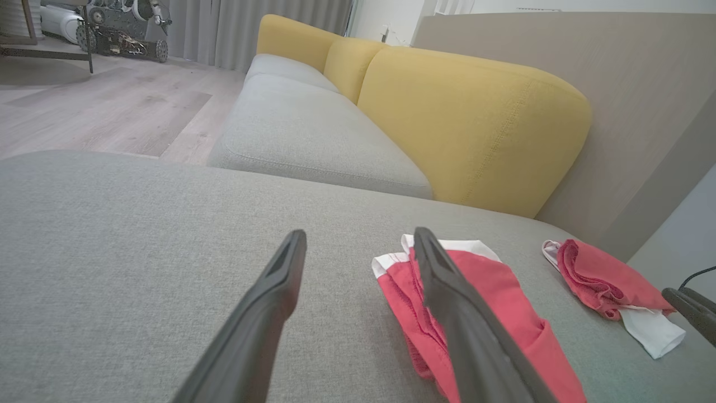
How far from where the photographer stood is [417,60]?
1046 millimetres

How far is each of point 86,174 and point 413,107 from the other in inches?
36.11

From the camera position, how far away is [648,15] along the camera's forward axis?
0.62 m

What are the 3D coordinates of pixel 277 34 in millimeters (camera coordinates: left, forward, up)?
(741, 2465, 1643)

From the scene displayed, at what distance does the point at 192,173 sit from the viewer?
1.260 ft

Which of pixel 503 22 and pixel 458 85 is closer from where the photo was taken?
pixel 458 85

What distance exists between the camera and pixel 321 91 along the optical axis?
1363mm

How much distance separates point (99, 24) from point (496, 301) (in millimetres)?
3496

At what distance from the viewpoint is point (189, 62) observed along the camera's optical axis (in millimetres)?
2873

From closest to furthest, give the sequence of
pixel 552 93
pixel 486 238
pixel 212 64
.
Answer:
1. pixel 486 238
2. pixel 552 93
3. pixel 212 64

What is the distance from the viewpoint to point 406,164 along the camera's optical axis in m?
0.78

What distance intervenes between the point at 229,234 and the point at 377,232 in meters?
0.18

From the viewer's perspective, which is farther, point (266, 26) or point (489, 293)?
point (266, 26)

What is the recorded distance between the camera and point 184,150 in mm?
1211

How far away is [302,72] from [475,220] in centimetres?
183.5

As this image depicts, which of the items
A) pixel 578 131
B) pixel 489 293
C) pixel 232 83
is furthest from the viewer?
pixel 232 83

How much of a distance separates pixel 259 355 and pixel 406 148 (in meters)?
0.99

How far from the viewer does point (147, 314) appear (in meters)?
0.19

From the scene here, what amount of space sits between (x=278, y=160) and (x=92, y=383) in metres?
0.49

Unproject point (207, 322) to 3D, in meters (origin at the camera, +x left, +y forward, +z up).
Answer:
(0.111, 0.199, -0.080)

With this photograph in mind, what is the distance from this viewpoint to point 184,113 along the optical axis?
1597 millimetres

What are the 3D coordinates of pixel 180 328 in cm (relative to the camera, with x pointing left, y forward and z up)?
(12.6, 19.0, -8.1)
